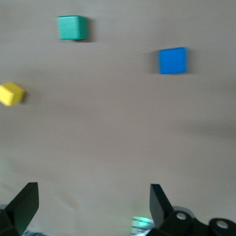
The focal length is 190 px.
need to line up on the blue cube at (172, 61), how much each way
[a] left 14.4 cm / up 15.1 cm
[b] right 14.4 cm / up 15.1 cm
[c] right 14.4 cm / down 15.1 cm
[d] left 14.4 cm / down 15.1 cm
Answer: b
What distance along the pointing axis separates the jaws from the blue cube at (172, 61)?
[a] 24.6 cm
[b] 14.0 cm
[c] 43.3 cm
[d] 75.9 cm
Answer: a
